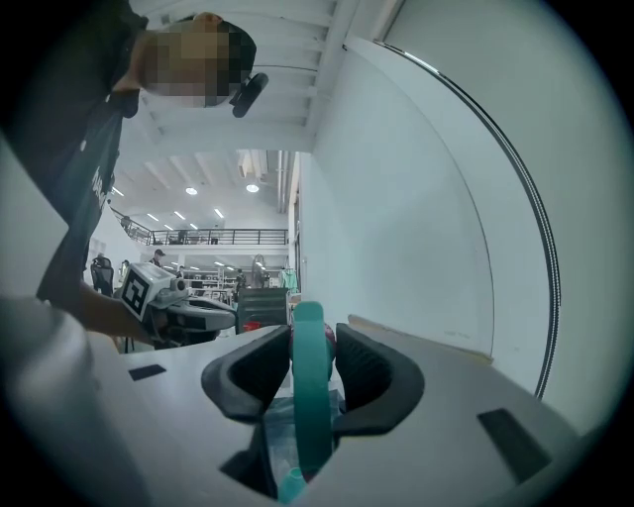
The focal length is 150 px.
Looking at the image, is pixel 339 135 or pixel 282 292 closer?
pixel 339 135

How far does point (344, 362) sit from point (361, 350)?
0.02 m

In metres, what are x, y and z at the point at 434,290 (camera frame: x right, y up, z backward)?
(0.288, -0.097, -0.300)

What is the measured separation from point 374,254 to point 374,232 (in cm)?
8.8

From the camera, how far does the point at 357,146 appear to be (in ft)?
2.08

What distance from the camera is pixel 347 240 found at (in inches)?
31.81

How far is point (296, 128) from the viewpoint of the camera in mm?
1395

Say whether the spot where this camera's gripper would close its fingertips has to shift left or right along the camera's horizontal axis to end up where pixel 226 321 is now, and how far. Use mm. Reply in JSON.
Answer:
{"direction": "left", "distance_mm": 106}

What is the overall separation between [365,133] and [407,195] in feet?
1.33

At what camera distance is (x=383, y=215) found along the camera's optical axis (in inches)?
19.40

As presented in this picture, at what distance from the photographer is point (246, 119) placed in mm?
1254

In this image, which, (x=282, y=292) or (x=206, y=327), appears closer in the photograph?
(x=206, y=327)

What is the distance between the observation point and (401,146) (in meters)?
0.37

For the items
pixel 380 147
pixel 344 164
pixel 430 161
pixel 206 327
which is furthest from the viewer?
pixel 344 164

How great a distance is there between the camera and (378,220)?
1.720 feet

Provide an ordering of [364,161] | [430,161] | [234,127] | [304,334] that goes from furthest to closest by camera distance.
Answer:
[234,127] > [364,161] > [430,161] > [304,334]

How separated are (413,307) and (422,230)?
21.3cm

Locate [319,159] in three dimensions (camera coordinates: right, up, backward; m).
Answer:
(0.041, 0.870, -1.309)

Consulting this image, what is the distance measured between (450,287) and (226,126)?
7.152 ft

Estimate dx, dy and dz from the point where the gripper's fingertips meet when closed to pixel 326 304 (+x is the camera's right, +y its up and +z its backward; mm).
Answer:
(99, -389, -1077)

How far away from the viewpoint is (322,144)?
3.893ft

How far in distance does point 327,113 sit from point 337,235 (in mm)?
1072

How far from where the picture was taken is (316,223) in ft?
4.88

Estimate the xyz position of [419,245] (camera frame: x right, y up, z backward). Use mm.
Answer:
(276, 14, -350)

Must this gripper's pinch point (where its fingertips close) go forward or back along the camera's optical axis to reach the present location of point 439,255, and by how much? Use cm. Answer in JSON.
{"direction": "forward", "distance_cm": 18.5}

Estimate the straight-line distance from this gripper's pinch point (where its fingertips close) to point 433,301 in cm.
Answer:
35.9
